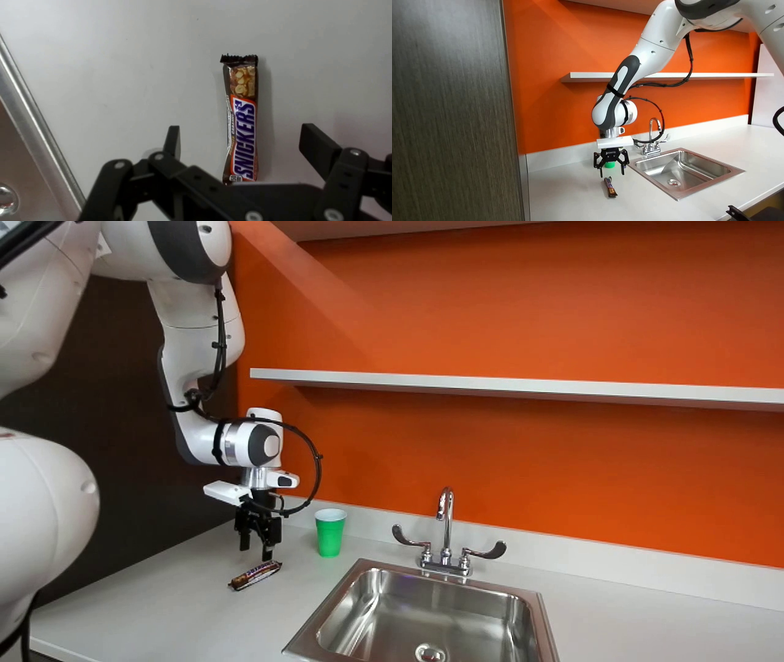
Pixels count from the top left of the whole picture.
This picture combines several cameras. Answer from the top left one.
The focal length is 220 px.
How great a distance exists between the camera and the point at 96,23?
21.1cm

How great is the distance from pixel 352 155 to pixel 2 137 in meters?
0.311

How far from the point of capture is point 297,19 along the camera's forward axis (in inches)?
7.99

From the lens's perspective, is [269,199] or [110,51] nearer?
[269,199]

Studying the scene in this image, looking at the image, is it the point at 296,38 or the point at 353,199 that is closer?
the point at 353,199

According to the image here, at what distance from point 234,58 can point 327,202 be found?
14.6 cm

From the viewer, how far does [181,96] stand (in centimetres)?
22.4

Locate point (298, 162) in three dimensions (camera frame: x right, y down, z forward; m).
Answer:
(0.105, 0.057, 0.234)

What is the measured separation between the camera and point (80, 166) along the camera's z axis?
0.805ft

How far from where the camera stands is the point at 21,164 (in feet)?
0.805

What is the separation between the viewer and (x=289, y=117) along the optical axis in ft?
0.733

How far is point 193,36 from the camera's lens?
0.210m

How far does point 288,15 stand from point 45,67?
23.9 centimetres

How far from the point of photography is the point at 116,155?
24.1 centimetres

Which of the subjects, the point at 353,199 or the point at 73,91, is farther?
the point at 73,91

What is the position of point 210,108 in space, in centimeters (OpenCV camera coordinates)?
(1.3, 0.1, 22.5)

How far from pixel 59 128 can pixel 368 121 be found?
31.5cm
